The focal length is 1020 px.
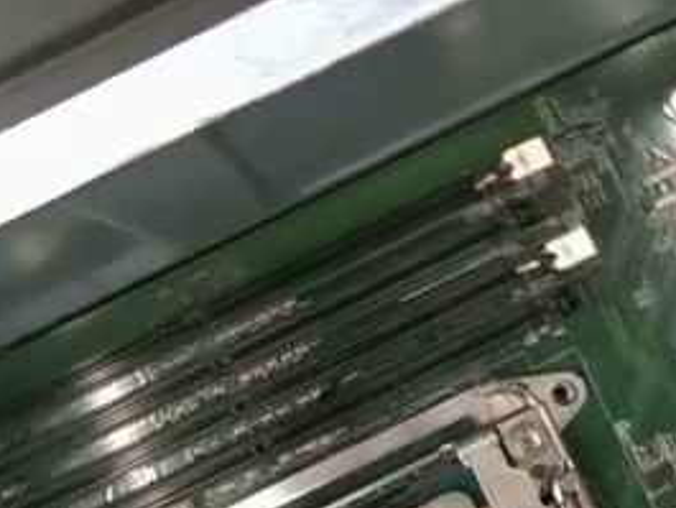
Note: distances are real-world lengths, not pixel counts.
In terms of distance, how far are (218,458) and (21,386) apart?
4.7 cm

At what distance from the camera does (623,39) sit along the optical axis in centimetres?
22.5

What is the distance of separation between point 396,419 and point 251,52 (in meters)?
0.155

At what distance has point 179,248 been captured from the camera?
0.216 meters

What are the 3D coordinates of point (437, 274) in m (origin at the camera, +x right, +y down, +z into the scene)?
(0.022, 0.005, 0.223)

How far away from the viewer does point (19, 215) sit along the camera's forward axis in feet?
0.260

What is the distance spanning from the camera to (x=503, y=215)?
21.9cm

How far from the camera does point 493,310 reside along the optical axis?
223 millimetres

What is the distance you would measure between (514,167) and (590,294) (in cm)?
3.7

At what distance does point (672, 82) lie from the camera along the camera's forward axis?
22.6 centimetres

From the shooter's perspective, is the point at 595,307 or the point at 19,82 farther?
the point at 595,307

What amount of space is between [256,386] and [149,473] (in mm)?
31

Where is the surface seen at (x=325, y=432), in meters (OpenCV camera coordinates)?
(-0.003, 0.040, 0.223)

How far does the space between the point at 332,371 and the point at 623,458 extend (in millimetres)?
67

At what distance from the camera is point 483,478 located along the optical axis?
0.707ft

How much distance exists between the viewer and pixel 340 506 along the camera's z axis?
0.723 ft

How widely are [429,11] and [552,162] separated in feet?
0.443

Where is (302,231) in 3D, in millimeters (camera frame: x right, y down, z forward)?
(-8, -5, 225)

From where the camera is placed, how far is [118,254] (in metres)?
0.201
